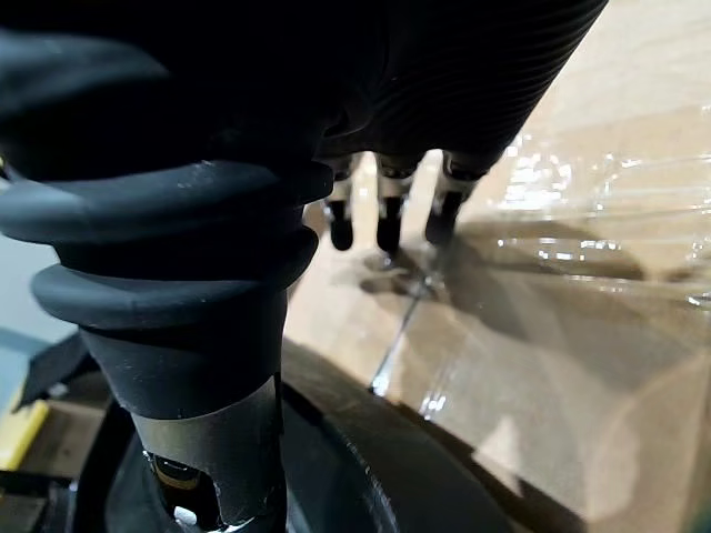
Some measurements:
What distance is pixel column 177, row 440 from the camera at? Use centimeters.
7.0
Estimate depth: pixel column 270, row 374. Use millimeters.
78
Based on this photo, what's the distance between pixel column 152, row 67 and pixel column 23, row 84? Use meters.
0.016
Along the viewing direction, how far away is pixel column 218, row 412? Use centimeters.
7.1
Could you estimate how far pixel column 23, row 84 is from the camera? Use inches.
1.6
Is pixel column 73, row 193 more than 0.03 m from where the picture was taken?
Yes
